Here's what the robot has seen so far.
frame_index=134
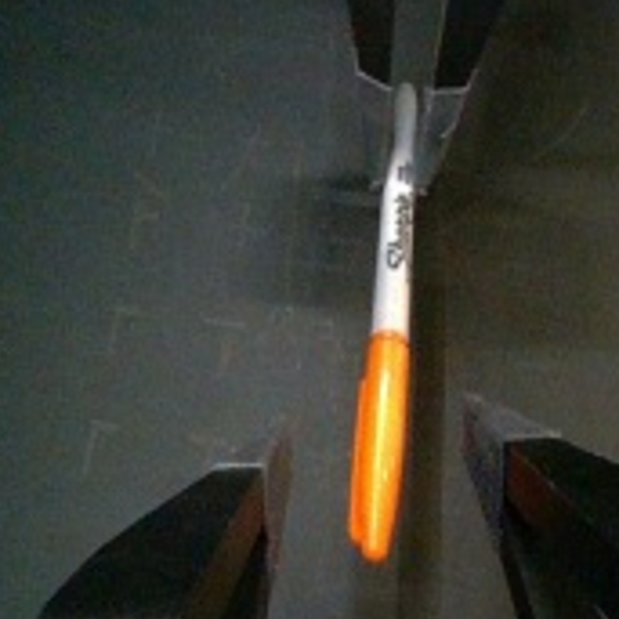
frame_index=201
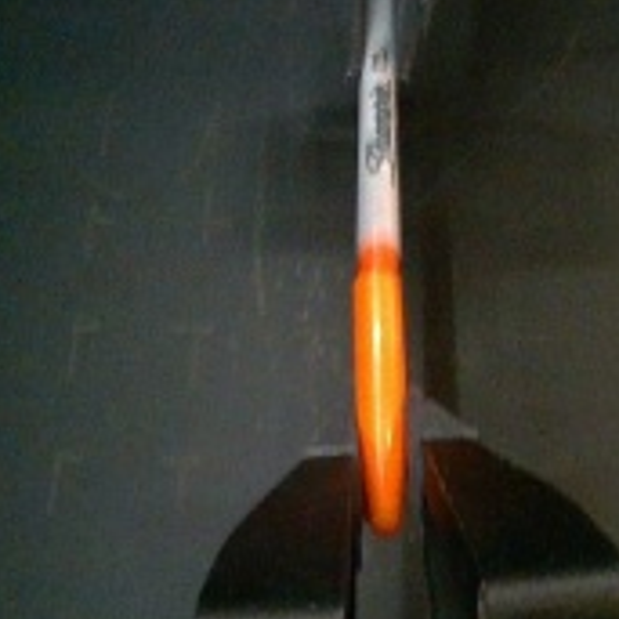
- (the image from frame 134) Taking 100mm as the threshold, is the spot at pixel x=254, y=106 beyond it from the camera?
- Yes
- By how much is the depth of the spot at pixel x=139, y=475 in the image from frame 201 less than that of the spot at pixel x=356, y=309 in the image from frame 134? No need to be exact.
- 40mm
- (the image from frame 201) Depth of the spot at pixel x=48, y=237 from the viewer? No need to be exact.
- 247mm
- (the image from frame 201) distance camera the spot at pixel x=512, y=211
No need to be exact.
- 226mm
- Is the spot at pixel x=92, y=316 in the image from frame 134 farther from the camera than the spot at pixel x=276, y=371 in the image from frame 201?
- Yes
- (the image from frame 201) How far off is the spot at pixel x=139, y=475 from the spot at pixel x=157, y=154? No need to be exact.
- 104mm
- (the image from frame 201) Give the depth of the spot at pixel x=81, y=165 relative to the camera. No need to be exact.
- 256mm
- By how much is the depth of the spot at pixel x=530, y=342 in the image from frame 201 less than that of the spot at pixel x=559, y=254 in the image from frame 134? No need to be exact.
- 50mm
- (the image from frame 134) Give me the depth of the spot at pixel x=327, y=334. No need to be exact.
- 251mm
